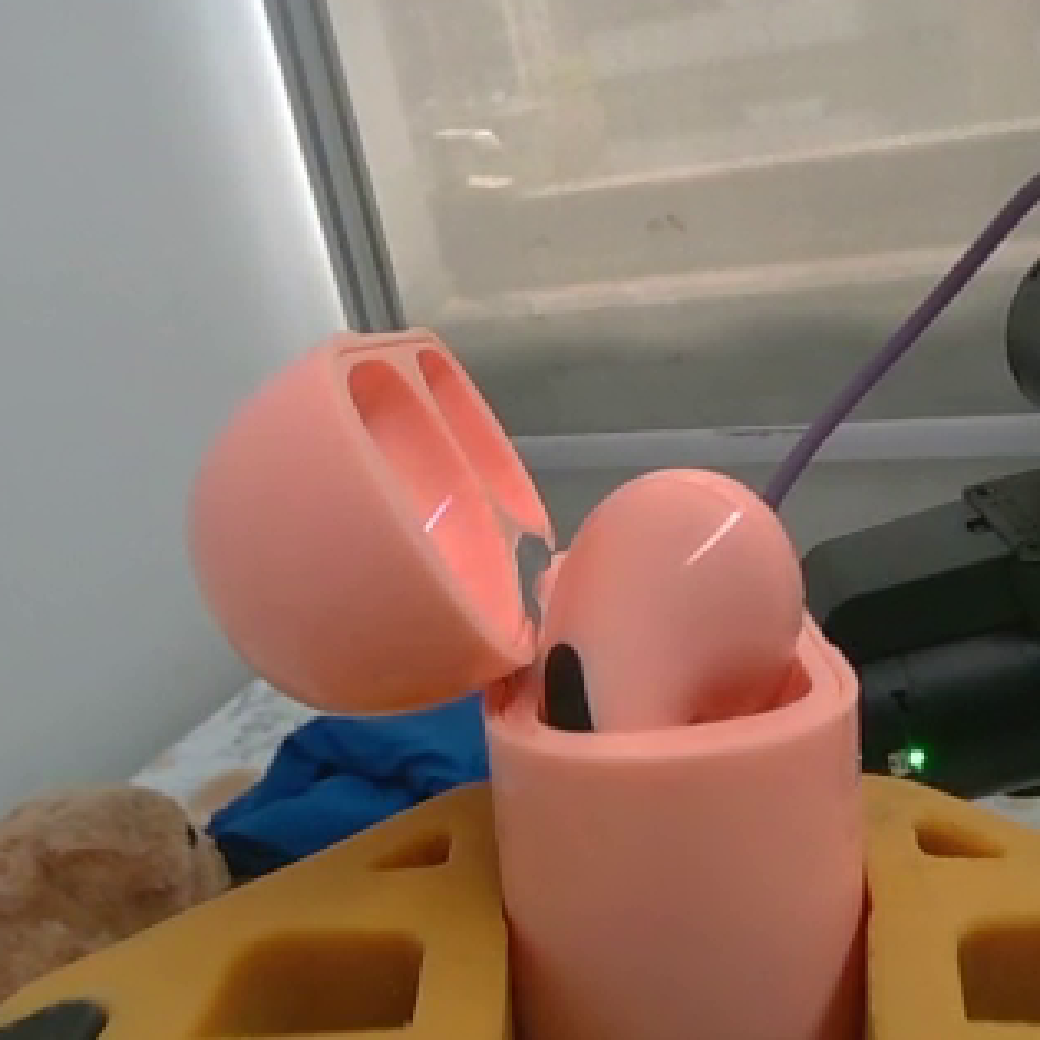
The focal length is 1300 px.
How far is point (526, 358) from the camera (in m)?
0.987
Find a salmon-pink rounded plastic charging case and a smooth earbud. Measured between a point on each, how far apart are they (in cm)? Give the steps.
Salmon-pink rounded plastic charging case: at (371, 529), depth ≈ 6.5 cm
Smooth earbud: at (671, 602), depth ≈ 7.1 cm
Gap in the image plane ≈ 1.6 cm
Depth gap = 7.1 - 6.5 = 0.6 cm
Total distance = sqrt(gap in the image plane^2 + depth gap^2) = sqrt(1.6^2 + 0.6^2) = 1.7 cm
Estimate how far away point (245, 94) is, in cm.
89.6
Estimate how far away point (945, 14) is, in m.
0.785
